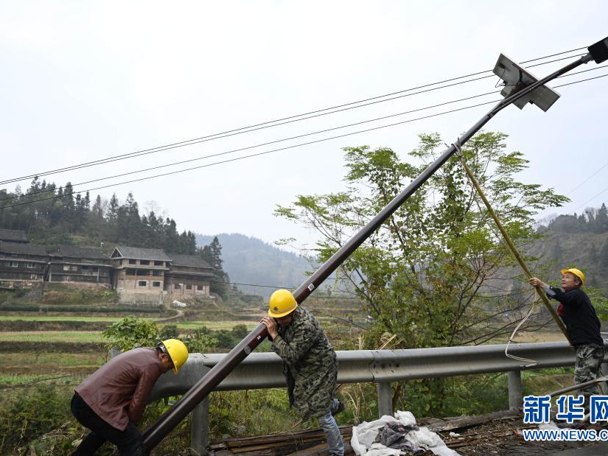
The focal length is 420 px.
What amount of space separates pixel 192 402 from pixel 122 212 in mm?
76486

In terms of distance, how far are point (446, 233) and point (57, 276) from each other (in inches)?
2069

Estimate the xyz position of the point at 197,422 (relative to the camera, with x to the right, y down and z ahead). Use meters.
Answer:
(-0.97, 1.78, 3.84)

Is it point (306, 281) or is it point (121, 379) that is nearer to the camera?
point (121, 379)

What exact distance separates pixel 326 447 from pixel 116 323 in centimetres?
267

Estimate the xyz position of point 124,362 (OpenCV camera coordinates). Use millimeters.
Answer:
(-1464, 1104, 3448)

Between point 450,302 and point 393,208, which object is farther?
point 450,302

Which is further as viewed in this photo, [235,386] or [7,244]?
[7,244]

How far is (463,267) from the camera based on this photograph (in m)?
9.03

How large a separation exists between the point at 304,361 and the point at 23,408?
3.00 m

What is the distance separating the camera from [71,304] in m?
48.6

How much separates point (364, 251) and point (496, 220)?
4.51 meters

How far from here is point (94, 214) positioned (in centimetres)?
7311

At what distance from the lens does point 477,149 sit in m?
10.9

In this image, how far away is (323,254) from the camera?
33.5ft

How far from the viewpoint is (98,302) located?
50.0 m

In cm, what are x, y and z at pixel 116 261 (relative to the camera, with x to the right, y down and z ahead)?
(-2389, 423, 5360)

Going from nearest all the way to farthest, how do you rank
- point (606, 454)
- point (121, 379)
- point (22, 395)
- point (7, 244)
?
point (121, 379) < point (606, 454) < point (22, 395) < point (7, 244)

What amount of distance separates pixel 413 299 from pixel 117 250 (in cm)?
5149

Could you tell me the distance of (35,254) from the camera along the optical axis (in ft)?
160

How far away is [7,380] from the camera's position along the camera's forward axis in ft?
85.1

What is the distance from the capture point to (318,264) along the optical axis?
440 inches

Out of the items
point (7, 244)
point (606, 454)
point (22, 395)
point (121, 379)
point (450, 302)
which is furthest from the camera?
point (7, 244)
